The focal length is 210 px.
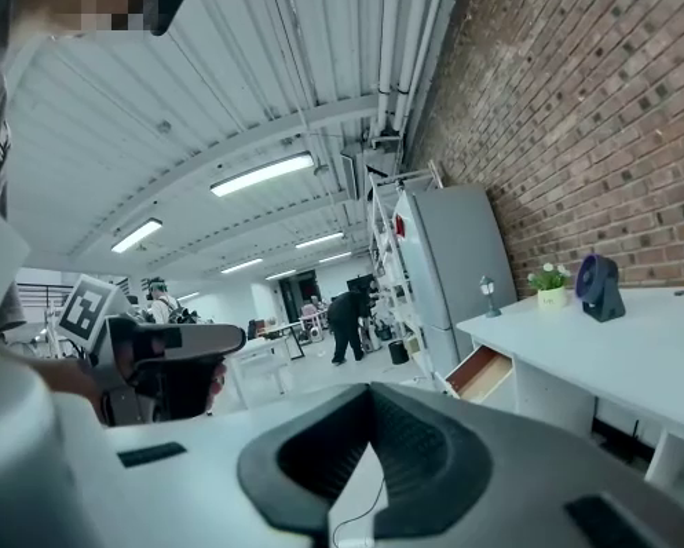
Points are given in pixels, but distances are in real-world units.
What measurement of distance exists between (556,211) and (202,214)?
4056 millimetres

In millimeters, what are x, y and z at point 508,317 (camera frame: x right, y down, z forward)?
(688, 179, 691)

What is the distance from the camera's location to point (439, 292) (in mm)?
1051

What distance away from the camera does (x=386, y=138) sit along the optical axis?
193.5 centimetres

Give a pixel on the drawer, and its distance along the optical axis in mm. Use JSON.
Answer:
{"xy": [483, 372], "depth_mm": 765}

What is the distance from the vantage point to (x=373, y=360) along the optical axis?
2749mm

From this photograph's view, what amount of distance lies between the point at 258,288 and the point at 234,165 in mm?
2459

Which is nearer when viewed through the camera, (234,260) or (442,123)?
(442,123)

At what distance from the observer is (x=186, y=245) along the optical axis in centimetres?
383.4

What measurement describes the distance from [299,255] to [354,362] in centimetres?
232.7

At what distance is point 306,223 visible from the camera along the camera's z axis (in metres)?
3.967

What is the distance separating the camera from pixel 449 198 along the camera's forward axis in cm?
109.1

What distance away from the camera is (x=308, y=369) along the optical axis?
3.115m

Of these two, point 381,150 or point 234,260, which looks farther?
point 234,260

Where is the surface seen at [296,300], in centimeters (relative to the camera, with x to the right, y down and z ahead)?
(-91.1, 53.1, 412.8)

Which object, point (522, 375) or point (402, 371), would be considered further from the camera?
point (402, 371)

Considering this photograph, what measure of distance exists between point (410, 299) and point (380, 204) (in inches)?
32.58

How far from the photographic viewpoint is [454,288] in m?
1.047
